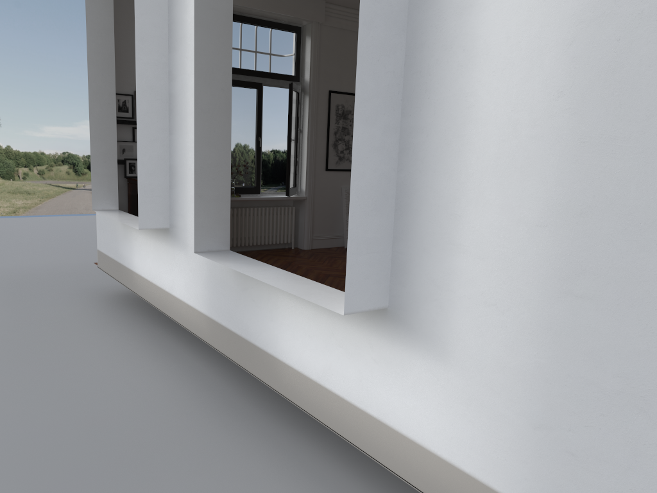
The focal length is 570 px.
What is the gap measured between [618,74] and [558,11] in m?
0.36

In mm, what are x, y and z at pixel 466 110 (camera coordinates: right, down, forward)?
(609, -652, 2504)

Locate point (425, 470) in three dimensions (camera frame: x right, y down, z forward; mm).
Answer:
(490, 1072, 2888)

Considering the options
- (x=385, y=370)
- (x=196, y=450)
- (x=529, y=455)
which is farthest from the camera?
(x=196, y=450)

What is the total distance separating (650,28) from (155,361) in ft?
16.0

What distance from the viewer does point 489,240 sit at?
2459 mm

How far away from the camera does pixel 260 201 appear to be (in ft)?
31.1

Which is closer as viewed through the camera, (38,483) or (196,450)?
(38,483)

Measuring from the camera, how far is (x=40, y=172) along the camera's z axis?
33.2 feet

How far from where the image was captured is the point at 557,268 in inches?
87.0

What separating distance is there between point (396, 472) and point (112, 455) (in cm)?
199

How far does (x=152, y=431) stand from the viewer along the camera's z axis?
4.19 m

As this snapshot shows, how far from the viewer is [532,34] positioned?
2.22 metres

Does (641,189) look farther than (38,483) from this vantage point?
No

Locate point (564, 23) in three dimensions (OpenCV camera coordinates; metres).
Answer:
(0.87, -0.87, 2.11)

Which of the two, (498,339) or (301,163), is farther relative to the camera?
(301,163)

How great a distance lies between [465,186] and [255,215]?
6.88m

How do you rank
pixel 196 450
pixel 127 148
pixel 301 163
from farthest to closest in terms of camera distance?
pixel 301 163 → pixel 127 148 → pixel 196 450

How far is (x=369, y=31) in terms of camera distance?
2632 millimetres

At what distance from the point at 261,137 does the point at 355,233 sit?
673 cm

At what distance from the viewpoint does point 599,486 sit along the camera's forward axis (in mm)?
2137

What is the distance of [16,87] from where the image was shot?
967 centimetres

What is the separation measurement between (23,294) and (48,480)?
15.8 feet
